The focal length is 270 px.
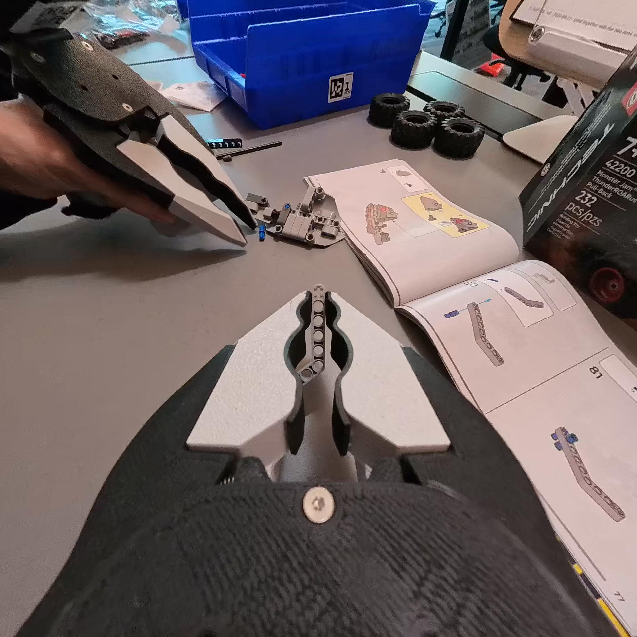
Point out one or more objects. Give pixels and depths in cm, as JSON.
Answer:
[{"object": "grey bench", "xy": [103, 310], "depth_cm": 20.8}, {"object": "dark product box", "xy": [586, 179], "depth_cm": 19.4}, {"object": "blue plastic bin", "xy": [303, 58], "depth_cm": 33.0}, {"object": "thin black axle", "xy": [251, 148], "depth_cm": 34.0}, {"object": "grey bent liftarm beam", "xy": [315, 336], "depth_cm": 14.9}]

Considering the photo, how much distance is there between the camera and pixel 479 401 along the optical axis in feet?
0.55

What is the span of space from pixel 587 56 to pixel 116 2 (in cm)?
93.8

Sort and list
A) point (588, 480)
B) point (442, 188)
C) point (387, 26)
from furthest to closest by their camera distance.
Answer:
1. point (387, 26)
2. point (442, 188)
3. point (588, 480)

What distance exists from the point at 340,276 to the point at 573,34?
31.1cm

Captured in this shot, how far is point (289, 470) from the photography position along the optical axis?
150 mm

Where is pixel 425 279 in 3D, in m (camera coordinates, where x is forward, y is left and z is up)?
(0.215, -0.086, 0.031)

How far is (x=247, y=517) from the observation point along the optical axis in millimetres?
48

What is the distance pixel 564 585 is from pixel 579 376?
193mm

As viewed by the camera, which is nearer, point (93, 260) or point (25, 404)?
point (25, 404)

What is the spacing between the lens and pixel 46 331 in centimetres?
19.6

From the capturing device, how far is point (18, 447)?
0.15 metres

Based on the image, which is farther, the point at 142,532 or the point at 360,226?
the point at 360,226

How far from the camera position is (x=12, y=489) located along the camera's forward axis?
14.4 centimetres

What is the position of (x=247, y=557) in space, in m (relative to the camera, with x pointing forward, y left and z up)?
(0.043, 0.011, -0.039)

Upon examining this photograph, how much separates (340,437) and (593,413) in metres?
0.16

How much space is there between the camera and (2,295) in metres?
0.21

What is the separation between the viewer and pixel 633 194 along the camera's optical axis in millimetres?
176
